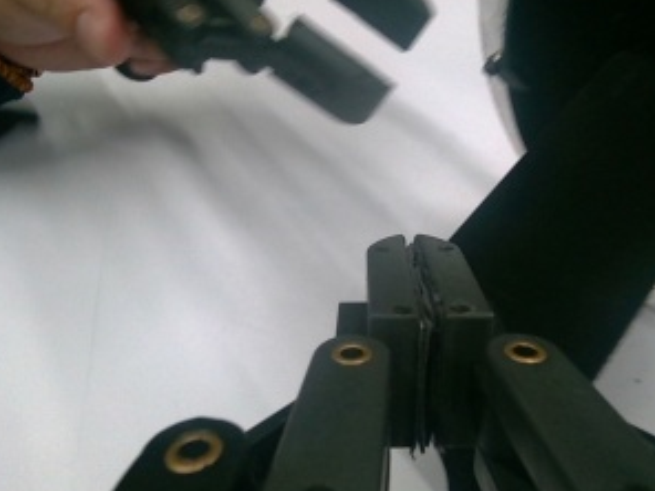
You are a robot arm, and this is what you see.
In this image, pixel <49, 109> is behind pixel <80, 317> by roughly 97mm.
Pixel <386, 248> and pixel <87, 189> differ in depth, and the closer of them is pixel <386, 248>.
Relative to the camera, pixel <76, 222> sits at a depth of 231mm.
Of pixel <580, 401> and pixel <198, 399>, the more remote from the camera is pixel <198, 399>.
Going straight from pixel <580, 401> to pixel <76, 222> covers 230mm.
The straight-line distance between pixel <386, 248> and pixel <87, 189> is 200mm.
